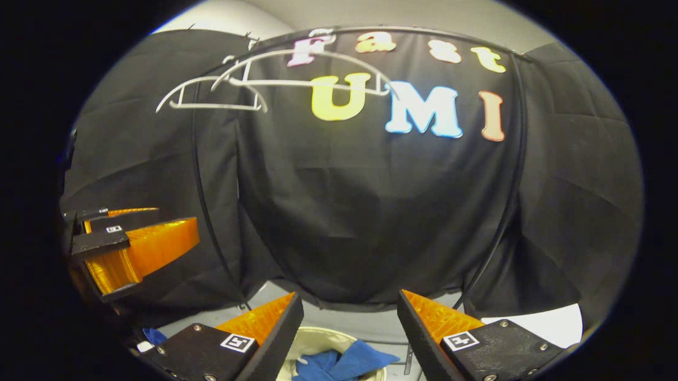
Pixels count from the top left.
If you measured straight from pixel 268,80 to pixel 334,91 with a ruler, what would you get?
Estimated: 16.8 inches.
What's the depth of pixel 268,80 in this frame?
Maybe 37.2 inches.
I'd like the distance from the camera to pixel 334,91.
Roughly 35.2 inches from the viewpoint.
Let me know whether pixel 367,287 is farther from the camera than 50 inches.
no
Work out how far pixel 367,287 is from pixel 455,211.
It comes to 27.3 inches.
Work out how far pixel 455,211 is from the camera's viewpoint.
33.7 inches or so.
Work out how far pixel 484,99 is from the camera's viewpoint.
Estimated at 26.1 inches.
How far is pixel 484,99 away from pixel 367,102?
Straight line: 23.1 inches.
